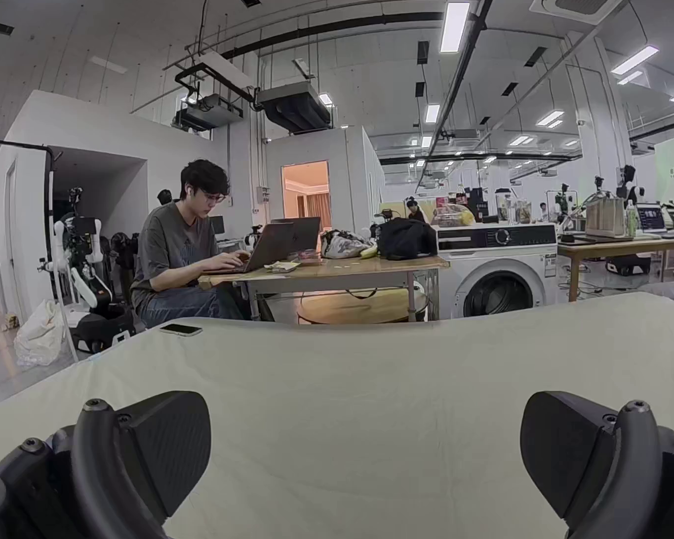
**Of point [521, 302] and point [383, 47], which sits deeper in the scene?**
point [383, 47]

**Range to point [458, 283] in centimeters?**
113.9cm

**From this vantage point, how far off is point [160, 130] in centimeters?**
409.5cm

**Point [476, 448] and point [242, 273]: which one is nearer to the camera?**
point [476, 448]

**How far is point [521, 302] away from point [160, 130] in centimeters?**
573.4cm

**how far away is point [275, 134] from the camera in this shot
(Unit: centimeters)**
633.6cm

